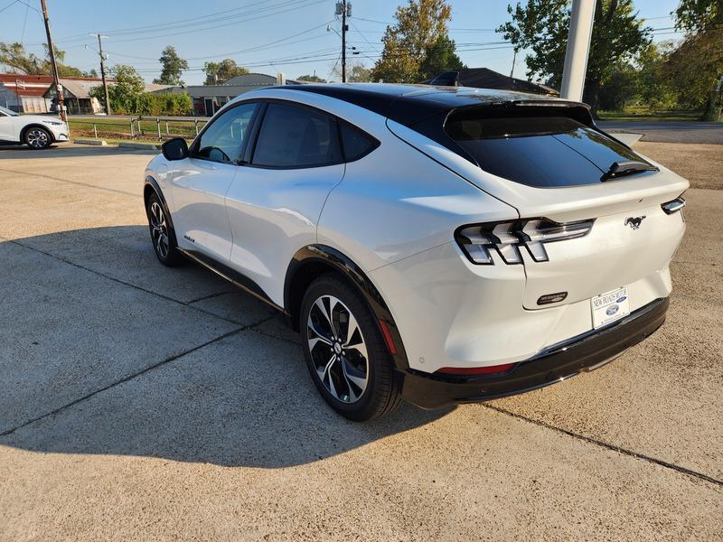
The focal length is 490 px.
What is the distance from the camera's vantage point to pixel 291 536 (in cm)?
198

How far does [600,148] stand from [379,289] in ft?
4.75

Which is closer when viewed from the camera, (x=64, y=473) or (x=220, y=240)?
(x=64, y=473)

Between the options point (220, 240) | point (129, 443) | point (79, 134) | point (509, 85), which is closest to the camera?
point (129, 443)

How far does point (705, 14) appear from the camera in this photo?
37.9 meters

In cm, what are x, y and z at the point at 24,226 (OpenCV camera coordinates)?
(-463, -62, 679)

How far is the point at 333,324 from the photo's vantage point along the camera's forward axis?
266 cm

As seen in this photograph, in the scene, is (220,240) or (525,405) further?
(220,240)

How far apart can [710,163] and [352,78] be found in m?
72.8

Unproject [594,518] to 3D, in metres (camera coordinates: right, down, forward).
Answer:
(0.97, 1.03, 2.06)

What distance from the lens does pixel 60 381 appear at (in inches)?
119

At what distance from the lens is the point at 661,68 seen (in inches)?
1777

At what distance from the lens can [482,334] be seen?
2.03 m

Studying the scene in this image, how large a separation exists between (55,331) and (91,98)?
88.4m

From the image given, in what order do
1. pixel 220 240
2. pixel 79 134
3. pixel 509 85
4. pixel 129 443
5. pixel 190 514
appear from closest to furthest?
pixel 190 514 → pixel 129 443 → pixel 220 240 → pixel 509 85 → pixel 79 134

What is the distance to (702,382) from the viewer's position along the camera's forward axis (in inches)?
120

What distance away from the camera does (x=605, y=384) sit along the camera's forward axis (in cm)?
305

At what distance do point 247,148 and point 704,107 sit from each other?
182ft

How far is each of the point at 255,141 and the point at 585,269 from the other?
7.53 feet

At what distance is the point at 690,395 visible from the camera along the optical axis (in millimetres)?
2930

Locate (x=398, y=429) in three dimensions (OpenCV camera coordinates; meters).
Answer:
(0.20, 0.85, 2.65)

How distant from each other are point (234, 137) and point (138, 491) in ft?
8.09
